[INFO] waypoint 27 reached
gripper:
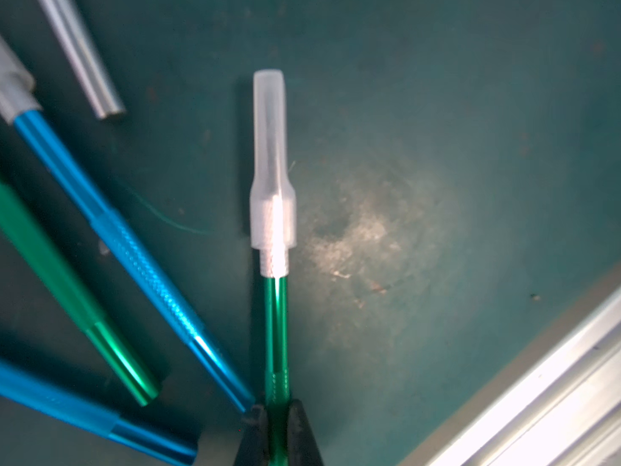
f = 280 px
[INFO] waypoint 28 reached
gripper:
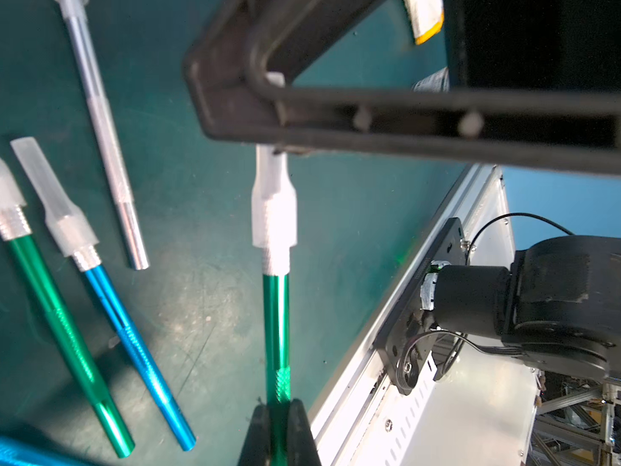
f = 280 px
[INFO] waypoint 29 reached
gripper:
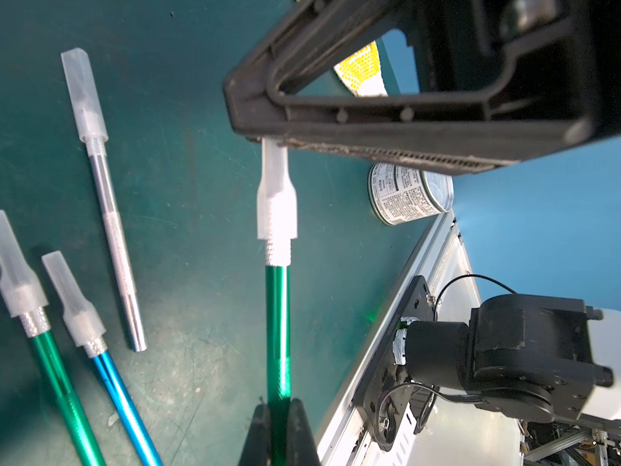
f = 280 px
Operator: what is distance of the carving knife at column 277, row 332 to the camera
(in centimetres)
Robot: 8.8 cm
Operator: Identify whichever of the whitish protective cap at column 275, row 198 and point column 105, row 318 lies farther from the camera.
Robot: point column 105, row 318
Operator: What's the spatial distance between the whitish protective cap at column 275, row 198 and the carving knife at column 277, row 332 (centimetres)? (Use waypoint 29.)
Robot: 3.8 cm
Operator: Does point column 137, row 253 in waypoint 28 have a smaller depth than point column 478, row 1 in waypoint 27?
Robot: no
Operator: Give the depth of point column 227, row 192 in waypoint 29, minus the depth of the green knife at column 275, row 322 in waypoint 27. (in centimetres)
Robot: 10.3 cm
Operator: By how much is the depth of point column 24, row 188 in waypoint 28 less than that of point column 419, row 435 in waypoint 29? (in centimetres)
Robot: 24.3 cm
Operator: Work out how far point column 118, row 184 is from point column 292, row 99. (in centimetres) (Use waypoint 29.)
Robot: 11.2 cm
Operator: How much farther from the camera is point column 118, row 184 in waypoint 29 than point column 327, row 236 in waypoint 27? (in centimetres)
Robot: 4.8 cm
